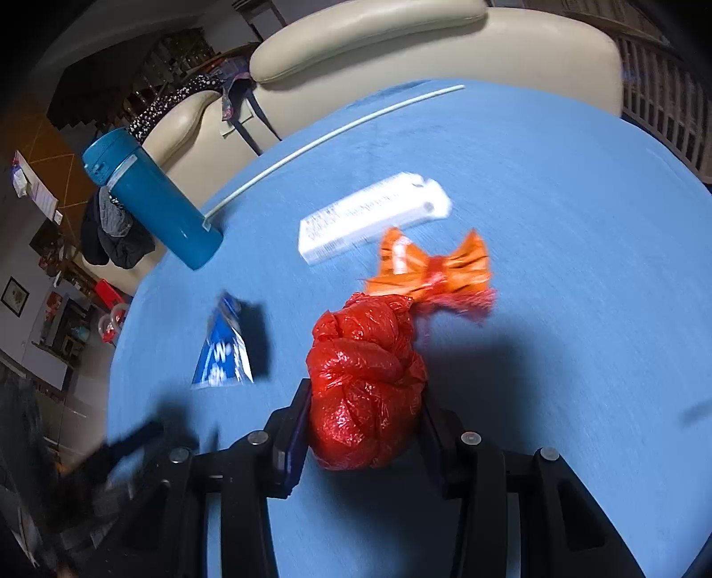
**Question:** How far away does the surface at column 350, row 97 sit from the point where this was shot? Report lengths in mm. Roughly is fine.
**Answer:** 454

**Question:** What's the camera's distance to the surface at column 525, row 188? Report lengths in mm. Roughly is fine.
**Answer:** 176

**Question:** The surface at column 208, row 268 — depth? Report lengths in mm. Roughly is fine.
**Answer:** 296

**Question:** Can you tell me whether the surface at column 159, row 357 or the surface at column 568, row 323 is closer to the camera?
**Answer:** surface at column 568, row 323

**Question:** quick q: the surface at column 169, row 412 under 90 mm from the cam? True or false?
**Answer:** false

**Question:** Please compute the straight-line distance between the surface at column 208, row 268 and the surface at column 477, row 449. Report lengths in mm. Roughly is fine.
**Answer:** 331

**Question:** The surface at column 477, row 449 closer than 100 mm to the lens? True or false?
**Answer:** true

